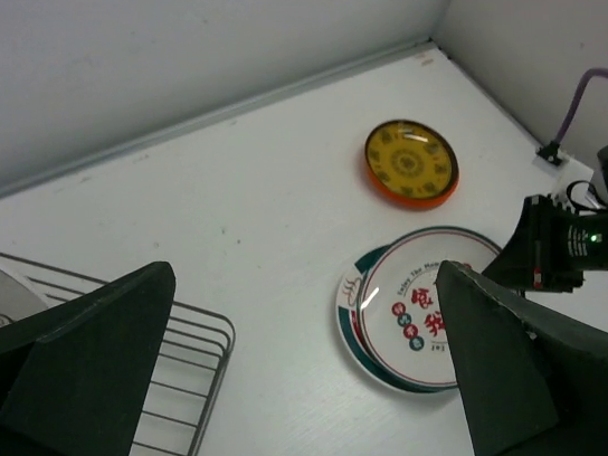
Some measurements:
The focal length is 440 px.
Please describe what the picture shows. A white surface holds stacked plates, a small orange and yellow dish and a wire rack, with dark gripper fingers in the foreground and a black mechanical device at the right.
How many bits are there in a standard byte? Eight bits
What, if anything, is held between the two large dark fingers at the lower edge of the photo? Nothing
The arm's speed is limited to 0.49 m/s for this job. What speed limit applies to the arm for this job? The arm's speed is limited to 0.49 m/s.
Guess how far the surface at [331, 142] is from the lens. [inches] 27
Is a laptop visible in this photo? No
How far are the rack seen at [182, 362] and the surface at [238, 135] from each other (inches)? 14
what depth is the rack seen at [182, 362] at
[inches] 20
Please tell me the depth of the surface at [31, 58] as seen from the camera. [inches] 21
